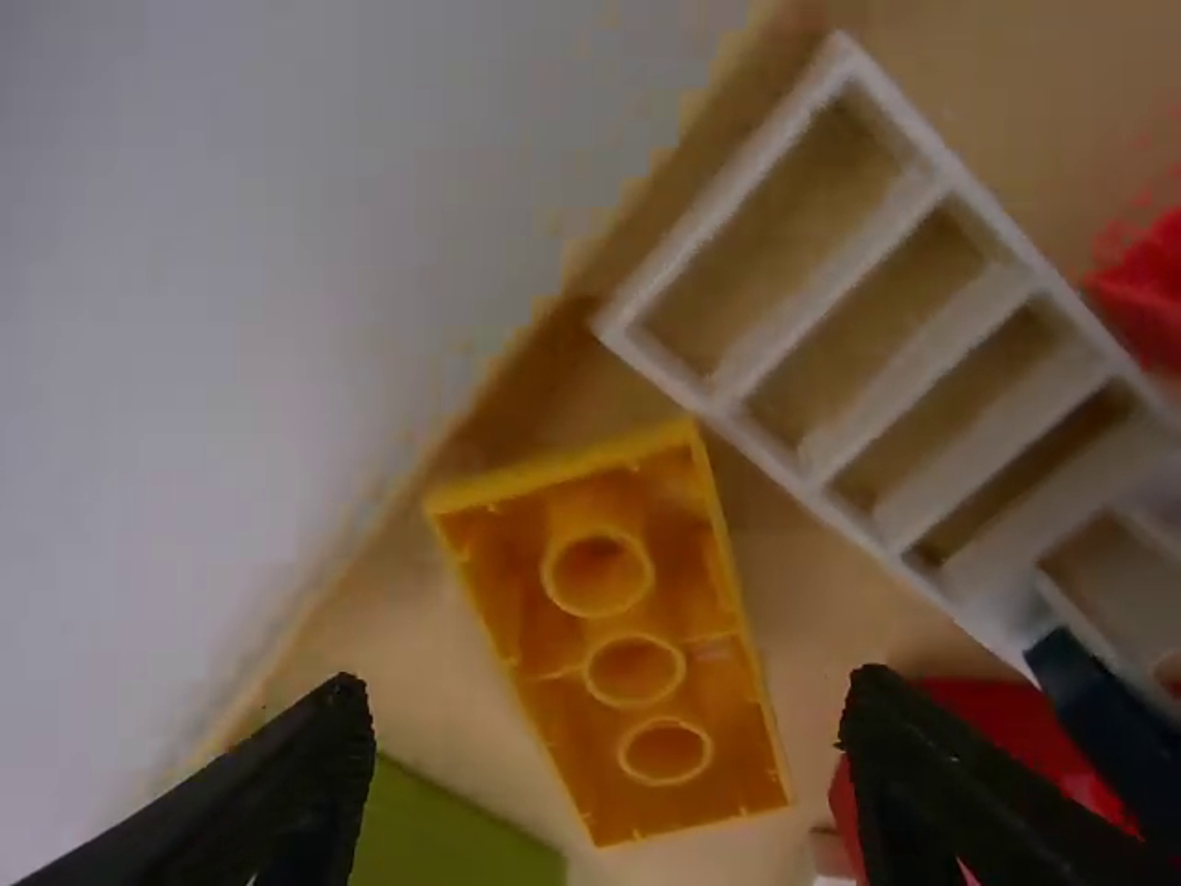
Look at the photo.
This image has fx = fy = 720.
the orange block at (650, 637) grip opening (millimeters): 32
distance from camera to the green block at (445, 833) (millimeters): 135
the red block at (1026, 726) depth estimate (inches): 4.9
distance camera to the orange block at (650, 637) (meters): 0.095
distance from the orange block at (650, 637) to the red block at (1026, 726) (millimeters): 77
